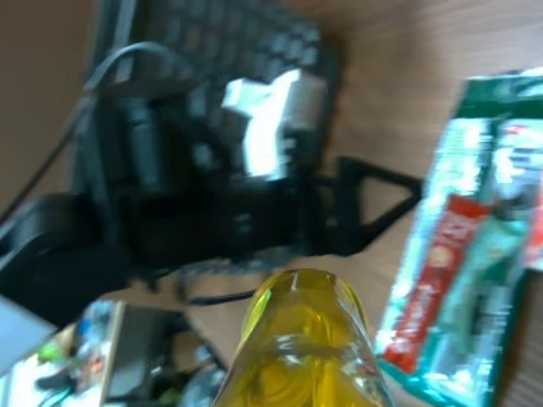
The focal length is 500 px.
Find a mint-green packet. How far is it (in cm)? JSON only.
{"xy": [517, 131], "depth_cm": 39.8}
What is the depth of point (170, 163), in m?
0.305
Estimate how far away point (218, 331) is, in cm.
88.7
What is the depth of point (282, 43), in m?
0.609
